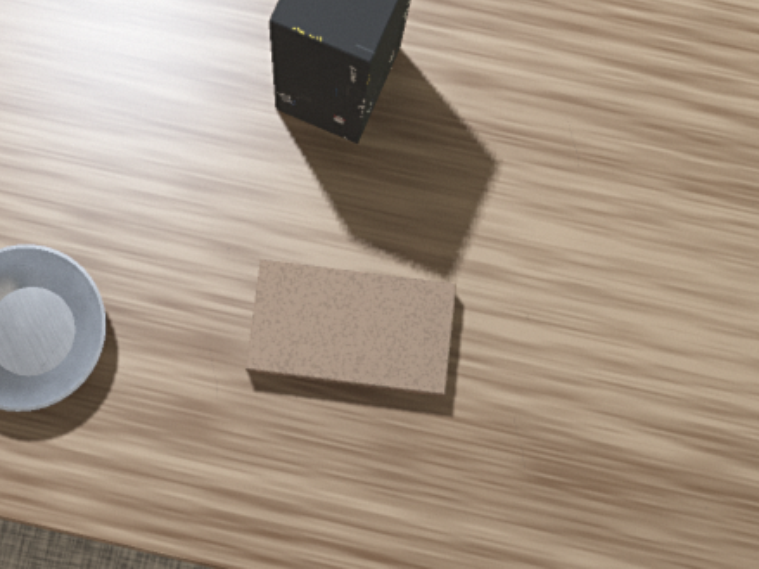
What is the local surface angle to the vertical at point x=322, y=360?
90 deg
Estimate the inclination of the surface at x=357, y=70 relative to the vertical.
0 deg
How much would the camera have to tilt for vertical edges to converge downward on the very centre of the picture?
8 deg
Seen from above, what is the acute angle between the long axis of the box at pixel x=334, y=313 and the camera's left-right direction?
7 deg
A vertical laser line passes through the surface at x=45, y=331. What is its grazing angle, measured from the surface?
90 deg
